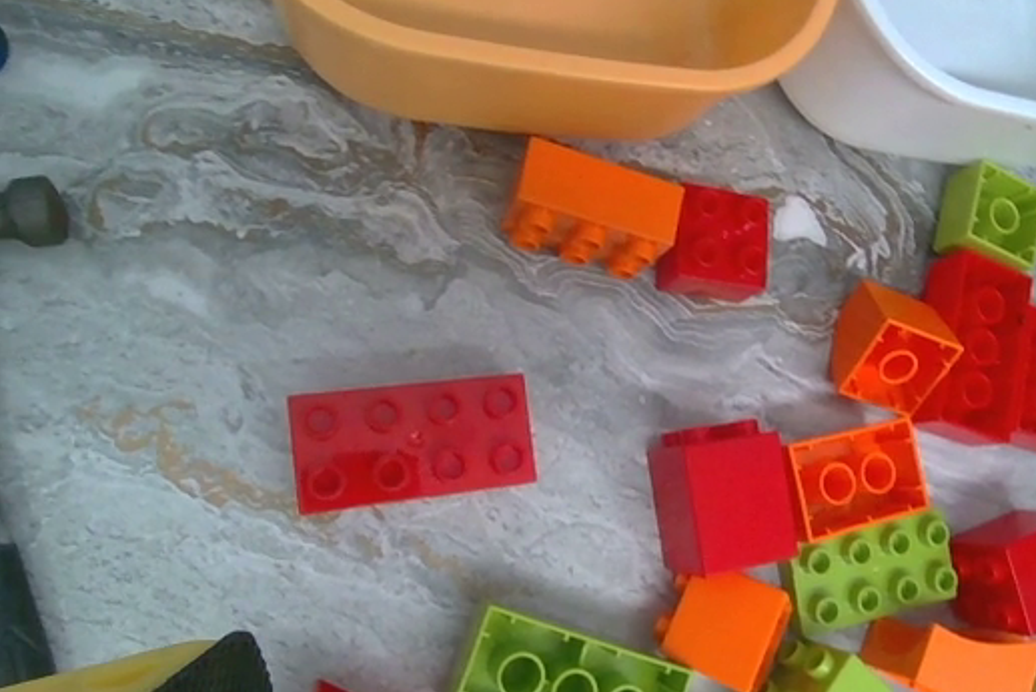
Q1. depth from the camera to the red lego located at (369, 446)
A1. Maybe 209 millimetres.

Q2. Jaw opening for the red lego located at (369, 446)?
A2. It measures about 30 millimetres.

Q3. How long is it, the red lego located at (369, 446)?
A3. Around 63 millimetres, longest side.

